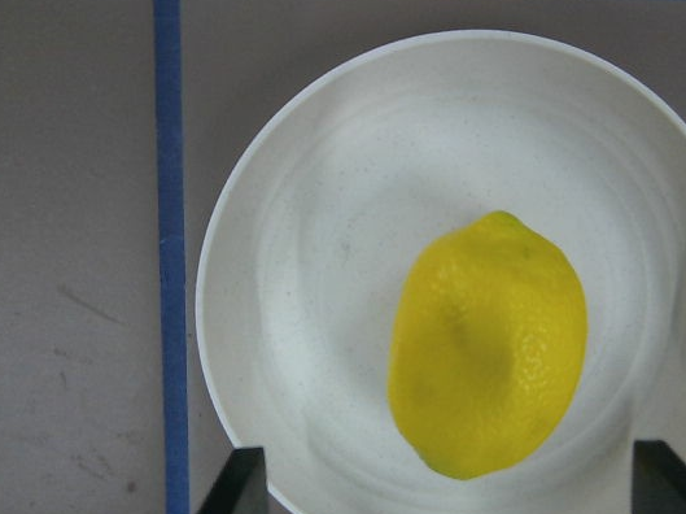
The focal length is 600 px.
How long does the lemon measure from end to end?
8.4 cm
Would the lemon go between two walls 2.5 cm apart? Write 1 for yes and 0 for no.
0
